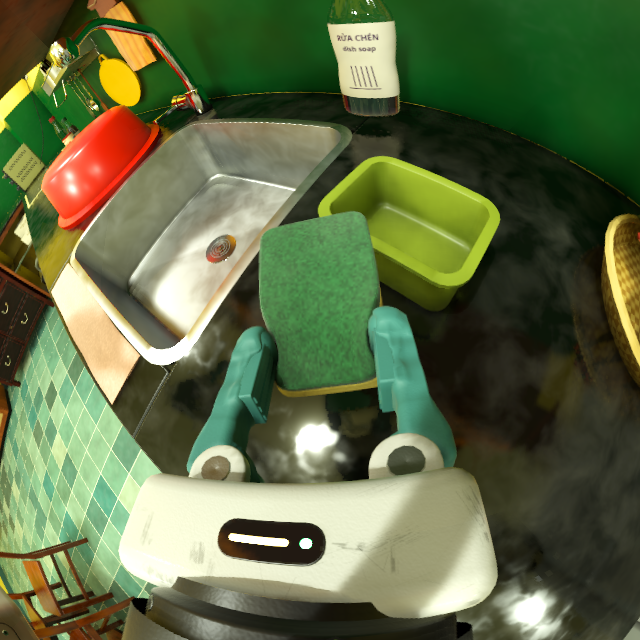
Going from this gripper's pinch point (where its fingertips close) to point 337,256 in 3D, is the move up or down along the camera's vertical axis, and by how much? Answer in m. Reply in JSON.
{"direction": "up", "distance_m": 0.039}

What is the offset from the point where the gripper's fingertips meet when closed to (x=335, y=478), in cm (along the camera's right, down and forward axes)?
(1.1, 11.0, 6.4)

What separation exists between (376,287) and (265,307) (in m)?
0.052

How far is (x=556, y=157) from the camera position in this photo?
10.19 inches

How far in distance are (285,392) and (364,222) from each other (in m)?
0.094

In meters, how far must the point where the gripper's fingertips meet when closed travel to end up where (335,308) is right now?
0.015

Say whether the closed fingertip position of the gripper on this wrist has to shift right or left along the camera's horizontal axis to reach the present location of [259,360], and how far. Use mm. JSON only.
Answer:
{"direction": "left", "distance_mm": 24}

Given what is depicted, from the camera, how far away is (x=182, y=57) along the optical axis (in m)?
0.411

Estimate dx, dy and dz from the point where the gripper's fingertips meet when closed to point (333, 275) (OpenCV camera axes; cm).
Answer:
(0.5, -2.9, 0.8)

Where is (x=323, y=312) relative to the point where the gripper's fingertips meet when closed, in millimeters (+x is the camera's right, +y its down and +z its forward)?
(1, -12, 2)

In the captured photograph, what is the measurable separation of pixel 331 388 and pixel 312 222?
0.087 meters

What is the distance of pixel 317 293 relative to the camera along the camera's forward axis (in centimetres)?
12.9

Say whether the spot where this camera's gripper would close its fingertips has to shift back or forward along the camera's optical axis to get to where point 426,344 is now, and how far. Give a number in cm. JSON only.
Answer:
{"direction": "forward", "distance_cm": 8.8}

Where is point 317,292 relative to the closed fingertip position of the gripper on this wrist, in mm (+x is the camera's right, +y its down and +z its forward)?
(-2, -21, 6)

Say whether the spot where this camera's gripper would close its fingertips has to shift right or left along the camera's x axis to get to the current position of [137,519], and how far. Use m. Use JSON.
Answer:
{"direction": "left", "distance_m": 0.039}

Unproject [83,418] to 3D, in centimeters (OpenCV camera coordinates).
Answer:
(-148.7, 61.9, 124.1)

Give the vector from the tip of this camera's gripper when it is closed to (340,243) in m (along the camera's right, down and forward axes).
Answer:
(0.009, -0.047, 0.014)

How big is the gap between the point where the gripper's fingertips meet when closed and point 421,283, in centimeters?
10.3

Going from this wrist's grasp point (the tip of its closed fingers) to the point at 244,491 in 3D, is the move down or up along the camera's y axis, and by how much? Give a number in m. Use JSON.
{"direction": "down", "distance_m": 0.024}

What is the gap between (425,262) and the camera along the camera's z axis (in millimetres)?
233
